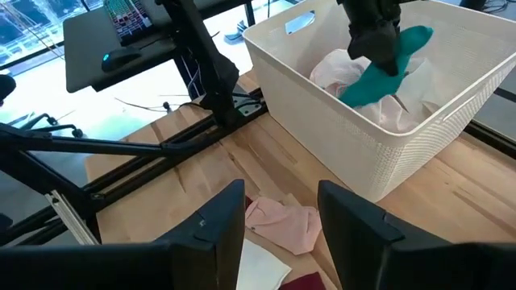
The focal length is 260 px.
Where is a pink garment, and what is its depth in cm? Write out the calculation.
Position in the image: (287, 225)
Endpoints: (278, 244), (286, 206)
Size in the image = √((286 − 278)² + (244 − 206)²) = 39 px
True size ≈ 7.0 cm
Depth = focal length × true size ÷ size in the image = 260 × 7.0 ÷ 39 = 46.7 cm
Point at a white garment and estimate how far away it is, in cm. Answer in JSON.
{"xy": [264, 271], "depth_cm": 41.5}
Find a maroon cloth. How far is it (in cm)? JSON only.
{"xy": [310, 278], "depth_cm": 41.2}
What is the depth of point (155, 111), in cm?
210.8
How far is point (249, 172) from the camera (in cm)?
56.0
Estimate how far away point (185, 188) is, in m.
0.56
